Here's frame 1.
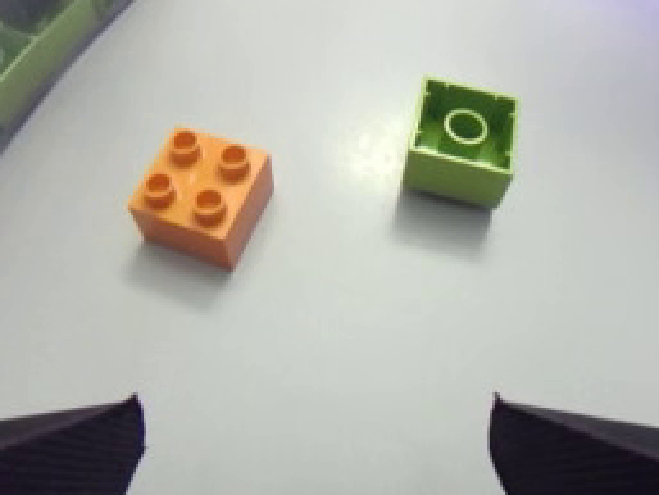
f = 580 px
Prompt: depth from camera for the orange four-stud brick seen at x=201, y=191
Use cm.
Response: The distance from the camera to the orange four-stud brick seen at x=201, y=191 is 15.8 centimeters.

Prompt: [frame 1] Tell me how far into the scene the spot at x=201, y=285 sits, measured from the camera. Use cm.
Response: The z-distance from the camera to the spot at x=201, y=285 is 16.9 centimeters.

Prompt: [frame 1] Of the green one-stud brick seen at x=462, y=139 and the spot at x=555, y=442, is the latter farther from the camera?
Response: no

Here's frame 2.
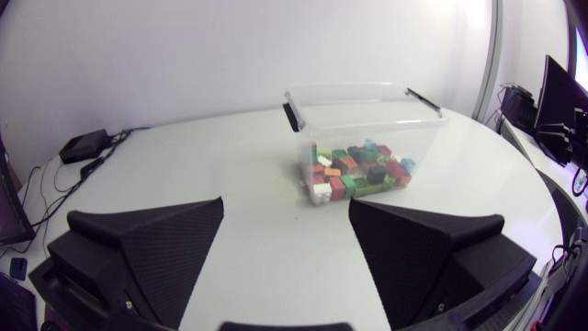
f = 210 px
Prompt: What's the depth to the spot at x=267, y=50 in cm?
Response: In this image, the depth of the spot at x=267, y=50 is roughly 61.6 centimeters.

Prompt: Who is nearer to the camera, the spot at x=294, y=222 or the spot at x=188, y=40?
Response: Out of the spot at x=294, y=222 and the spot at x=188, y=40, closest to the camera is the spot at x=294, y=222.

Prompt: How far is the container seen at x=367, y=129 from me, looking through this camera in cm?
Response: From the lens, the container seen at x=367, y=129 is about 26.9 centimeters away.

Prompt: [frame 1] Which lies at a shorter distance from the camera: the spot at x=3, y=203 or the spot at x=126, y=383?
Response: Out of the spot at x=3, y=203 and the spot at x=126, y=383, closest to the camera is the spot at x=126, y=383.

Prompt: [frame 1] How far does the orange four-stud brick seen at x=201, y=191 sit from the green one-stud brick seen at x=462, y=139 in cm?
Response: Going straight from the green one-stud brick seen at x=462, y=139 to the orange four-stud brick seen at x=201, y=191 covers 8.4 centimeters.

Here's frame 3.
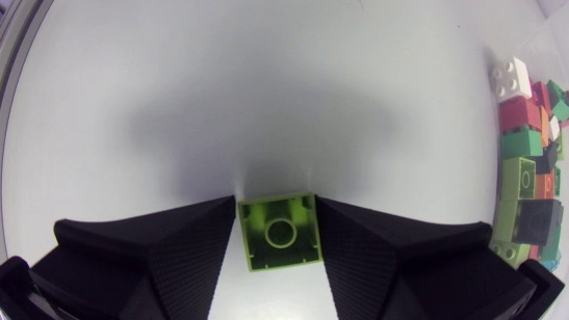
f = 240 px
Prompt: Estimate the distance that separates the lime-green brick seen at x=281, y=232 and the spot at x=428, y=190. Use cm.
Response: The lime-green brick seen at x=281, y=232 and the spot at x=428, y=190 are 9.3 centimeters apart.

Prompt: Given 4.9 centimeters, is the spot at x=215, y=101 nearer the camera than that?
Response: no

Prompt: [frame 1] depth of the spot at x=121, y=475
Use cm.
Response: From the lens, the spot at x=121, y=475 is about 10.1 centimeters away.

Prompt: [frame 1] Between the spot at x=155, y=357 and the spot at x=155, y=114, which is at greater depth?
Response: Of the spot at x=155, y=357 and the spot at x=155, y=114, the one with the larger depth is the spot at x=155, y=114.

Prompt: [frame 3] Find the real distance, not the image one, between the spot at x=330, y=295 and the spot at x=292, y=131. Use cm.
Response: The segment joining the spot at x=330, y=295 and the spot at x=292, y=131 has a length of 9.4 centimeters.

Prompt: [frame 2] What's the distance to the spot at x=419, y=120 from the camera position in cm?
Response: Judging by eye, the spot at x=419, y=120 is 27.4 centimeters from the camera.

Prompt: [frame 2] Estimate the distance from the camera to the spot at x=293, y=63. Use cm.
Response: The distance from the camera to the spot at x=293, y=63 is 65.9 centimeters.

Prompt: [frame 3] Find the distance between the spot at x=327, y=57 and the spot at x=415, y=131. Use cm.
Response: The segment joining the spot at x=327, y=57 and the spot at x=415, y=131 has a length of 7.0 centimeters.

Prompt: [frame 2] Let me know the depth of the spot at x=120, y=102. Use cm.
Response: The depth at the spot at x=120, y=102 is 57.7 centimeters.

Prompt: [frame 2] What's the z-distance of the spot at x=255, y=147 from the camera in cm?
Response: The image puts the spot at x=255, y=147 at a depth of 54.2 centimeters.

